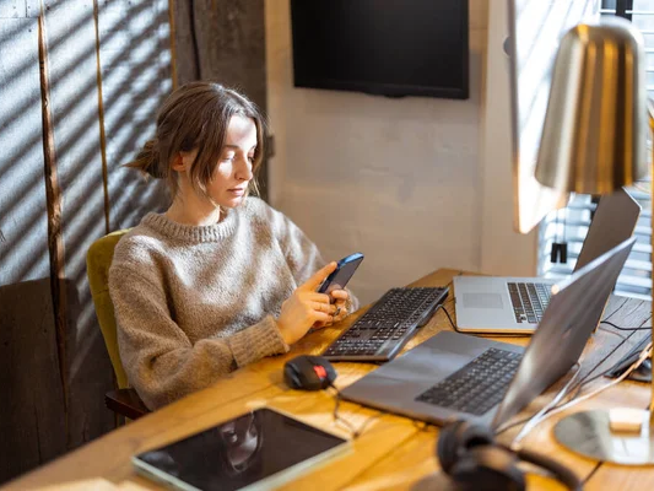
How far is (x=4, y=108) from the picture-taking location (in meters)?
2.10

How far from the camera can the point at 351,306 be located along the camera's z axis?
2.20 m

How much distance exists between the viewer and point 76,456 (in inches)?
55.8

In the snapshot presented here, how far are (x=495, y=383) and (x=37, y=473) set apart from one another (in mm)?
749

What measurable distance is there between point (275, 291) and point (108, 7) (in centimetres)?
83

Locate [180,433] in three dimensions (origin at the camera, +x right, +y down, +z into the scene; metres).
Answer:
(-0.22, 0.29, 1.47)

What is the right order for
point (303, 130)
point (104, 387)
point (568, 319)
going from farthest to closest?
point (303, 130), point (104, 387), point (568, 319)

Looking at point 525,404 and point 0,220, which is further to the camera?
point 0,220

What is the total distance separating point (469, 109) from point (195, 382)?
1.27 m

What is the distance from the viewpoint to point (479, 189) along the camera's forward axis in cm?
269

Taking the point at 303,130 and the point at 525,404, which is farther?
the point at 303,130

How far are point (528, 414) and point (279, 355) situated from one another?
0.51 m

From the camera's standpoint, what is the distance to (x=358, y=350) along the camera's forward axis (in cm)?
179

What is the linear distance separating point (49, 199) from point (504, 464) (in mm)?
1521

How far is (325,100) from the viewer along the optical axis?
2.88 m

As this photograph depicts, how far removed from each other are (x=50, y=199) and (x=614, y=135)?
56.9 inches

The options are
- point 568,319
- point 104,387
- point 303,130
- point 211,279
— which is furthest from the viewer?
point 303,130

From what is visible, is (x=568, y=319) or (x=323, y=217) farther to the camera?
(x=323, y=217)

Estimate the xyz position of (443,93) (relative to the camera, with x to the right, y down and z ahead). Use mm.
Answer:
(321, -417, 2619)

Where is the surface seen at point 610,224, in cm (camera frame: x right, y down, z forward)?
(51, -4, 170)

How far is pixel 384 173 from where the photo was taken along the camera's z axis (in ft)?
9.29

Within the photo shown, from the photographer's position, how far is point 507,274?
8.69 feet

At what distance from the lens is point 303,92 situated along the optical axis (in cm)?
292
